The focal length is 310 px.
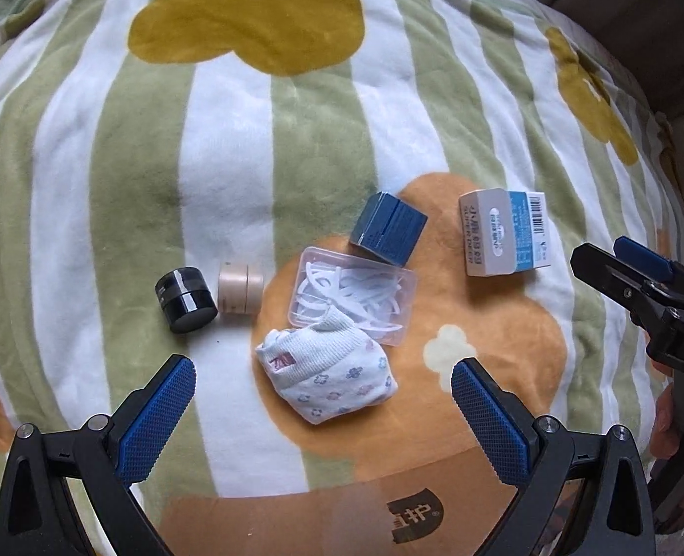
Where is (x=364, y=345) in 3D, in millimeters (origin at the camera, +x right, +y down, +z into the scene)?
(13, 38, 170)

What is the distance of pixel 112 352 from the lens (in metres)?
0.172

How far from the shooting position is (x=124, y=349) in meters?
0.175

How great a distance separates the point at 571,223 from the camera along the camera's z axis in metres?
0.275

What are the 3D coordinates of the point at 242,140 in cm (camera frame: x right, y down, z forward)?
(-6.9, -9.7, 19.3)

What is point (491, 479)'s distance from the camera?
16.7 centimetres

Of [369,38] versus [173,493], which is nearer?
[173,493]

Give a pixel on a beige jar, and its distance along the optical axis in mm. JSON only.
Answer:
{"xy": [239, 288], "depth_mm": 182}

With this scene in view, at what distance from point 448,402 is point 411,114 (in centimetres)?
23.8

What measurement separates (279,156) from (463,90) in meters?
0.208

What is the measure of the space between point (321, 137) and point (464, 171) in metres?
0.123

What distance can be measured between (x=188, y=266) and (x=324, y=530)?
0.200 m

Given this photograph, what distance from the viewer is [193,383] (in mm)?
103

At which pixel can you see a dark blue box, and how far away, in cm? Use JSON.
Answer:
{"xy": [388, 231], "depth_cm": 18.7}

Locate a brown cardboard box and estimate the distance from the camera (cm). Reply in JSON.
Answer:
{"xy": [349, 520], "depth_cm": 14.8}

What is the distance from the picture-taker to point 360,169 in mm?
211

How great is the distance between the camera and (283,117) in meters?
0.204

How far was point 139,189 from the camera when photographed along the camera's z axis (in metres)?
0.173

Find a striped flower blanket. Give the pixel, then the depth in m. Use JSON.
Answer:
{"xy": [224, 166], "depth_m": 0.190}

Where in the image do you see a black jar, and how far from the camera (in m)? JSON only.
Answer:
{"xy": [185, 299], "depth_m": 0.171}

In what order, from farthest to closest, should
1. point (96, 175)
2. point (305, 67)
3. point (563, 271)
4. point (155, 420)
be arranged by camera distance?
point (563, 271) → point (305, 67) → point (96, 175) → point (155, 420)

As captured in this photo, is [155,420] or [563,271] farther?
[563,271]
